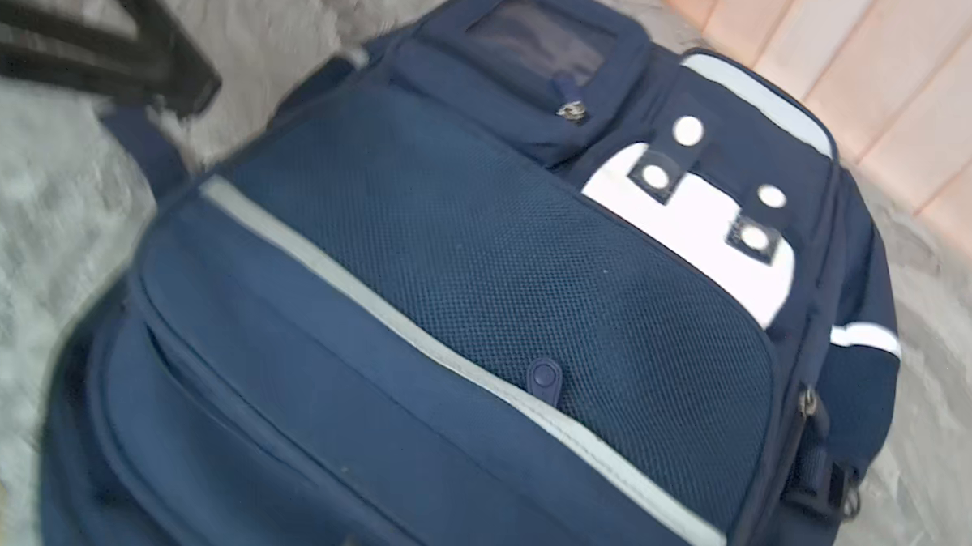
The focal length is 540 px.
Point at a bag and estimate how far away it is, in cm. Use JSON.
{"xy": [503, 331], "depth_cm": 21.6}
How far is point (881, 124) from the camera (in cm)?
50.9
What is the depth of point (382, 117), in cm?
25.8
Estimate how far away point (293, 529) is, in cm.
18.0
